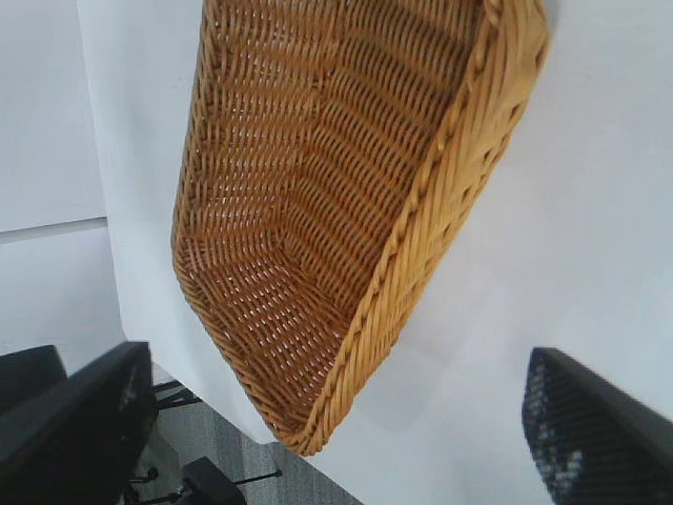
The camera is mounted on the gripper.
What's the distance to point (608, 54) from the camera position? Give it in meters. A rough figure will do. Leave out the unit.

0.23

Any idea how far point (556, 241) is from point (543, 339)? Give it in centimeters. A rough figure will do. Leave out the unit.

5

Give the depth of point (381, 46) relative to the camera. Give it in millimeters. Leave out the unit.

312

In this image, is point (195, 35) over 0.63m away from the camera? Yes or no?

no

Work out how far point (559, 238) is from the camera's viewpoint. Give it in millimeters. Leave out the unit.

256

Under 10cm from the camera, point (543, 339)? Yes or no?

no

